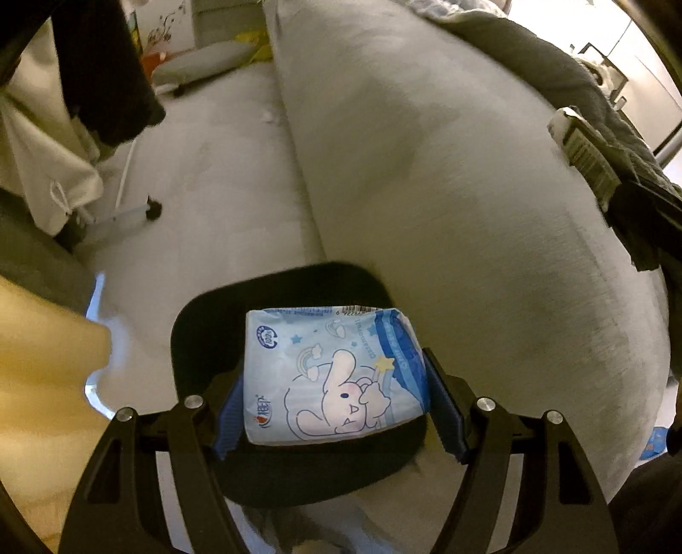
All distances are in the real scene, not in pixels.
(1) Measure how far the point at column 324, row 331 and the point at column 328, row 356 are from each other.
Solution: 0.5 inches.
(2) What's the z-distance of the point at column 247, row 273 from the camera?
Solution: 20.8 inches.
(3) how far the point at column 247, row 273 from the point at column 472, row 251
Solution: 18.4 inches.
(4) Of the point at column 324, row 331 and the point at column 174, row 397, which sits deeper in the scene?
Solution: The point at column 174, row 397.
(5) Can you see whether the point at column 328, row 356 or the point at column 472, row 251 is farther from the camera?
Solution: The point at column 472, row 251.
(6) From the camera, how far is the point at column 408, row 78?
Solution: 7.5 inches.
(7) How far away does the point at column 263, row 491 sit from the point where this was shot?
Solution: 6.7 inches.
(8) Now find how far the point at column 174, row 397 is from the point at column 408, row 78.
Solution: 25.1 inches.
